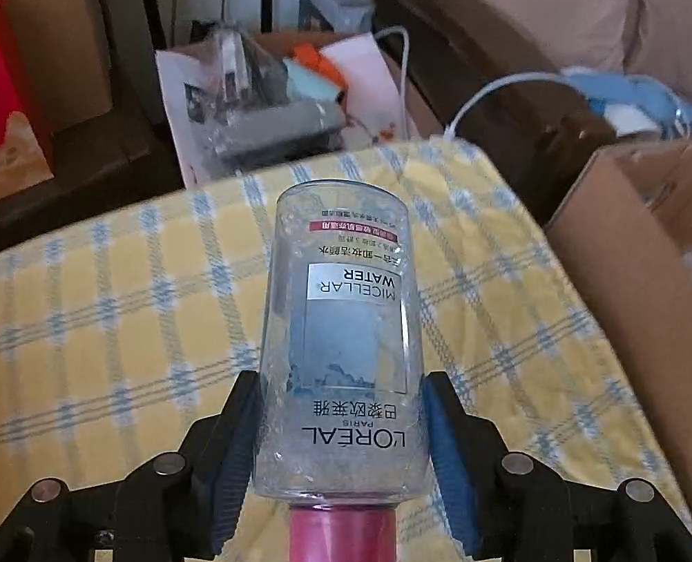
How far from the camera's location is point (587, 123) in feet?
1.185

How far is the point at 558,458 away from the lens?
0.171 metres

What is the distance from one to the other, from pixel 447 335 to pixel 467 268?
42mm

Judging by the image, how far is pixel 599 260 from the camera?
226 millimetres

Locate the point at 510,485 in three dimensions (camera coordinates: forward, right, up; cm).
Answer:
(7.1, 3.2, -3.9)

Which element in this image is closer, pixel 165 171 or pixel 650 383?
pixel 650 383

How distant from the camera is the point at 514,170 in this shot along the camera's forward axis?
1.398 ft

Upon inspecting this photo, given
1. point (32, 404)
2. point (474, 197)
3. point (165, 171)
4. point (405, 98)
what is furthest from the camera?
point (405, 98)

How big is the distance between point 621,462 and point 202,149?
1.526 feet

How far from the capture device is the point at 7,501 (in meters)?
0.126

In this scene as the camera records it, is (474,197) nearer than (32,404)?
No

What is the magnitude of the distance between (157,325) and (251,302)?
1.82 inches

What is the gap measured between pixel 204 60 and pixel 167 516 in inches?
22.63

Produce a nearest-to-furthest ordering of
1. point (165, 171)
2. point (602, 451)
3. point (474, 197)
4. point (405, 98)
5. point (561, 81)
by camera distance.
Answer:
1. point (602, 451)
2. point (474, 197)
3. point (561, 81)
4. point (165, 171)
5. point (405, 98)

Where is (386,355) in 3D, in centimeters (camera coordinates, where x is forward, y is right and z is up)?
(11.2, 1.1, -2.0)

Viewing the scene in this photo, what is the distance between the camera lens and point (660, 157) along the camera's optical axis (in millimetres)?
233

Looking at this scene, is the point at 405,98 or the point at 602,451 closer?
the point at 602,451

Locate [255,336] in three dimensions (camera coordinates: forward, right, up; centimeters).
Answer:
(18.7, -4.0, -2.5)

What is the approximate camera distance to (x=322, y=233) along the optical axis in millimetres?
127

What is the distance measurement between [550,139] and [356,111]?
1.001 feet

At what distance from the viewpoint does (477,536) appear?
0.210 feet

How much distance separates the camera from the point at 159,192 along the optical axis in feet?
1.739

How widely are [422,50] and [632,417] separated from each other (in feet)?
1.835
